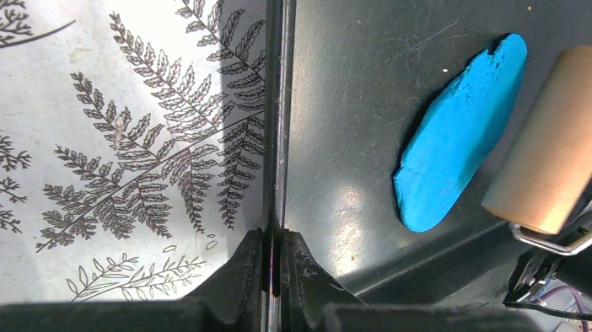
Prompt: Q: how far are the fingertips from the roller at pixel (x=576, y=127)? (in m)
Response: 0.164 m

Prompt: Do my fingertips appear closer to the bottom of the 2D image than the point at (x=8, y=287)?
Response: no

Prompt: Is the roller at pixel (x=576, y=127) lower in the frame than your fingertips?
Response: no

